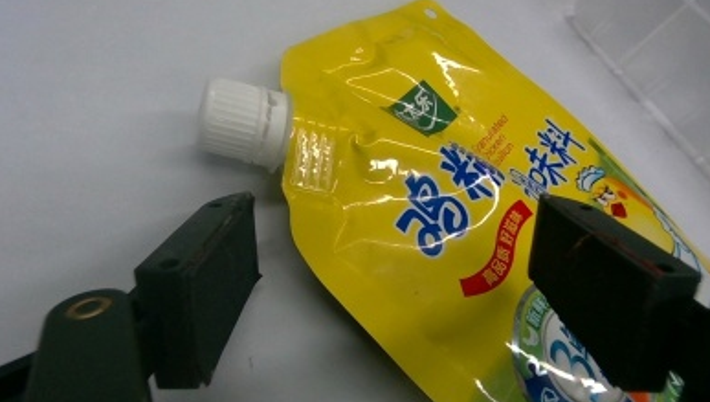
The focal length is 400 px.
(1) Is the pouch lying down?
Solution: Yes, the pouch is lying flat on the pale surface.
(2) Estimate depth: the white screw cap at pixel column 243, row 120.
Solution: 10.2 cm from the camera.
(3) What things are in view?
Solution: A yellow spouted pouch with a white cap, part of a clear plastic container, and black gripper fingers are in view on a pale surface.
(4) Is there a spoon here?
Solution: No, no spoon is visible.
